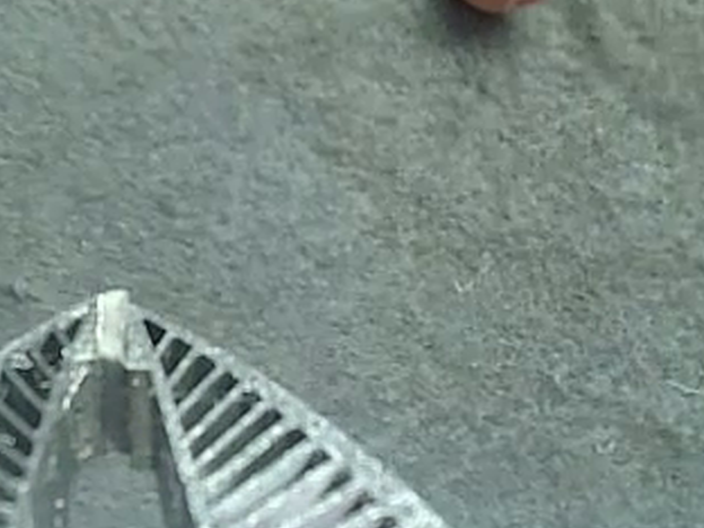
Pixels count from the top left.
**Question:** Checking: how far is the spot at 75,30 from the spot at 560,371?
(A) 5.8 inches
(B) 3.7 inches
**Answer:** (B)

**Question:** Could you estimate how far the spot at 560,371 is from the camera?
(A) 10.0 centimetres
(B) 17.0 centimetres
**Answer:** (B)

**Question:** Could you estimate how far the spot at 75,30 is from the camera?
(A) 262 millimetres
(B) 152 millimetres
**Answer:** (B)

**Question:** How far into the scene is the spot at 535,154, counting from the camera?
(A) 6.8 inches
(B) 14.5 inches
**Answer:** (A)

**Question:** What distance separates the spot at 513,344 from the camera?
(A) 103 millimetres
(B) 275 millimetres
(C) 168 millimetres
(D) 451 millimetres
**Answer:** (C)

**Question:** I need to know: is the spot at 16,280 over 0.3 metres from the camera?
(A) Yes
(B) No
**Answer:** (B)

